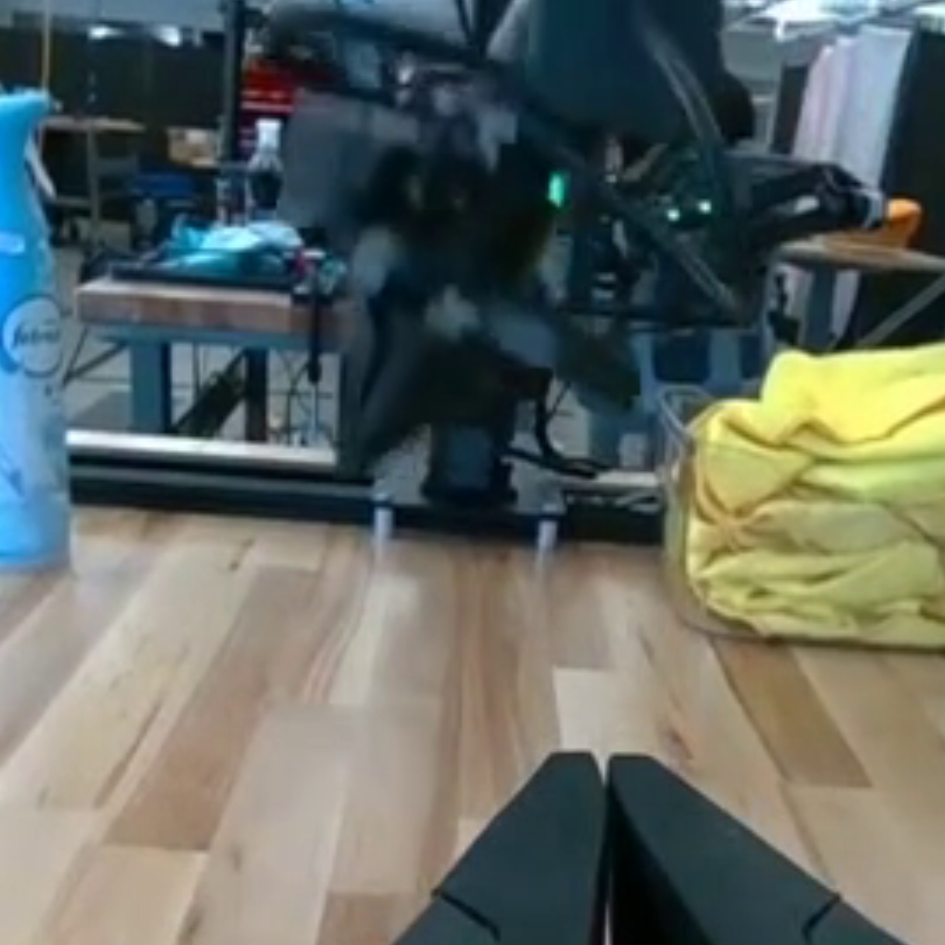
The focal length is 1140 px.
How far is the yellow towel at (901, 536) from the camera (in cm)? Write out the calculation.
Physical size ≈ 16.2 cm
Edges: (901, 351), (901, 645)
Apparent size = 645 - 351 = 294 px
Depth = focal length × physical size / apparent size = 1140 × 16.2 / 294 = 62.8 cm
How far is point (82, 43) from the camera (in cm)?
369.2
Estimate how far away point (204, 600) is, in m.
0.61
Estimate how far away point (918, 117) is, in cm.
306.0
